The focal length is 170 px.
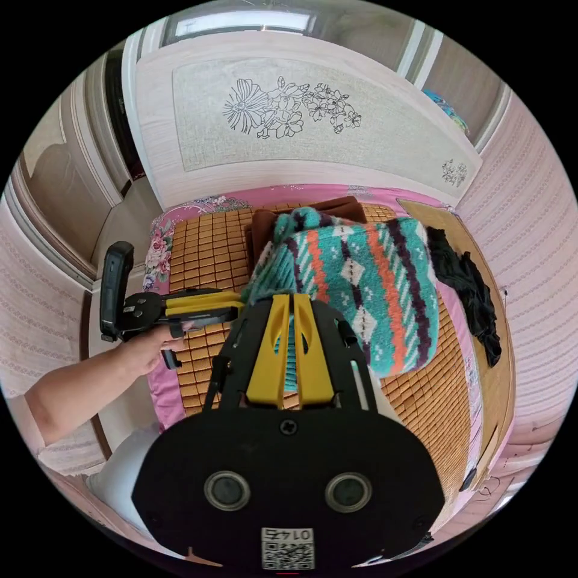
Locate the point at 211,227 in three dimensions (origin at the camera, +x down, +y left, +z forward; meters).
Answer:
(-0.203, 0.236, 0.456)

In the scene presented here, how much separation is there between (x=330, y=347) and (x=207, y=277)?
399mm

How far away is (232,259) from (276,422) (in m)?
0.429

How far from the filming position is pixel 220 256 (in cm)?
42.4

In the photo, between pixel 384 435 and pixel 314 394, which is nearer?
pixel 384 435

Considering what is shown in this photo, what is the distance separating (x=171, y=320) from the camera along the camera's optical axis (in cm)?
15.8

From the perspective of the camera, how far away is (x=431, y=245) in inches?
22.42

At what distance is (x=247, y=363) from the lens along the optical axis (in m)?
0.071

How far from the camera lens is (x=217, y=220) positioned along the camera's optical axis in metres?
0.469

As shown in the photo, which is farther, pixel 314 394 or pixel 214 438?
pixel 314 394

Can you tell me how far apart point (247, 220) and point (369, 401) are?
52.6cm

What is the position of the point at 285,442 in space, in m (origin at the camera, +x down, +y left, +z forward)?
(0.044, 0.001, 0.040)

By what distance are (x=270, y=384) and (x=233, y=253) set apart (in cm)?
42.1

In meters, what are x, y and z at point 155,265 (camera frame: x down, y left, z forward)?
(-0.087, 0.388, 0.392)

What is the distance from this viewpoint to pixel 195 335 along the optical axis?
34.1 cm

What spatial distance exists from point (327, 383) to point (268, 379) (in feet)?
0.080

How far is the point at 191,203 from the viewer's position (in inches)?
19.07

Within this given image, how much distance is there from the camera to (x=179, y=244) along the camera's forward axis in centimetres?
42.4

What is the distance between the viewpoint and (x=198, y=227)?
0.455 meters

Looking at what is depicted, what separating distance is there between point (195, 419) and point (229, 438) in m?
0.014
